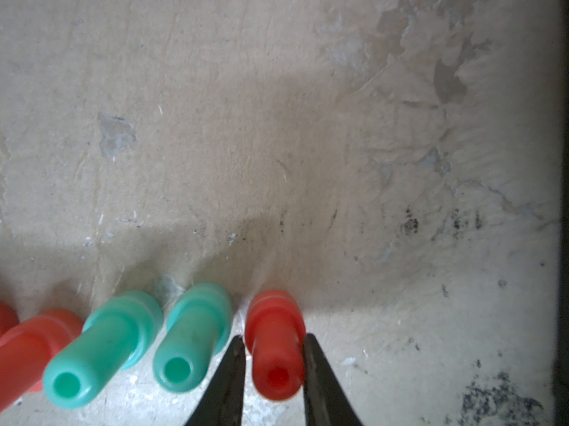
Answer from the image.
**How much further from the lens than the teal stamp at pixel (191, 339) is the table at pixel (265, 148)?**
About 32 mm

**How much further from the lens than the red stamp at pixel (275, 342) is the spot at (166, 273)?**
About 23 mm

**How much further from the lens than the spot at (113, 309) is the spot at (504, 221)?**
About 36 mm

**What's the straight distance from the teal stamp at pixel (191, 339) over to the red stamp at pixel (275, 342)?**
About 29 mm

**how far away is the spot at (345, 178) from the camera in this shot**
About 115 mm

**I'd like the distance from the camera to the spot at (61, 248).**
About 102 mm

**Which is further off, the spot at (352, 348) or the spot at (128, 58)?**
The spot at (352, 348)

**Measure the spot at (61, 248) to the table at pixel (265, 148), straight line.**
About 100 mm

